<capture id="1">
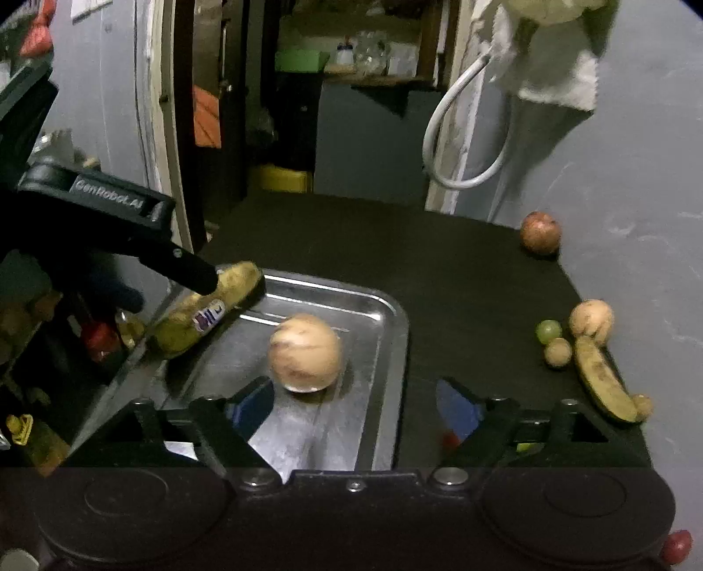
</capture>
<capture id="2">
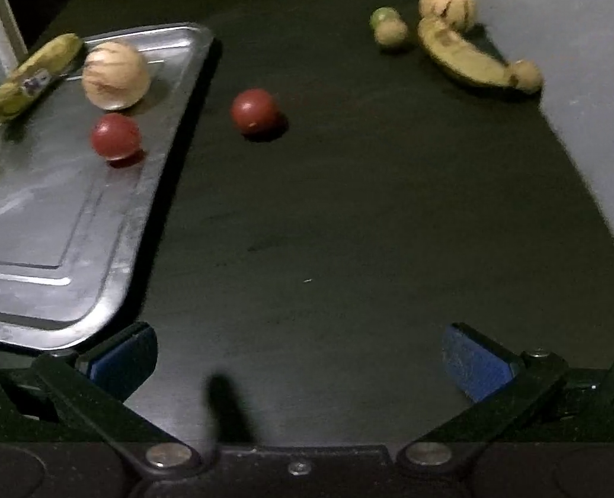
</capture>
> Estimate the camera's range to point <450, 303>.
Around 8.0 in.
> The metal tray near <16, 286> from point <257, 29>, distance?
Around 11.6 in.
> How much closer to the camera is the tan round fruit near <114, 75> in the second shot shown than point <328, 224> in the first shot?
5.8 in.
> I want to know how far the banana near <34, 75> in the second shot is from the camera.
Around 12.3 in.
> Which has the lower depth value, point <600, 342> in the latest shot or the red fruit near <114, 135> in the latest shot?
Point <600, 342> in the latest shot.
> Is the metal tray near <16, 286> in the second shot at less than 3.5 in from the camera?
Nope.
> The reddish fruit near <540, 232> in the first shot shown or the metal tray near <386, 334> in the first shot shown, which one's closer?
The metal tray.
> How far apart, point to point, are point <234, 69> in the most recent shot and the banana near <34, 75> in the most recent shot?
Around 7.2 in.
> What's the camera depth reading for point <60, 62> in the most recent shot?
Around 13.0 in.
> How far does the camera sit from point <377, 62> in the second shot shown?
Around 12.8 in.
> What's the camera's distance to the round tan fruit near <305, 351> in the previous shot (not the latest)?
Around 7.9 in.
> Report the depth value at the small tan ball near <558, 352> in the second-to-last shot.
Around 10.0 in.
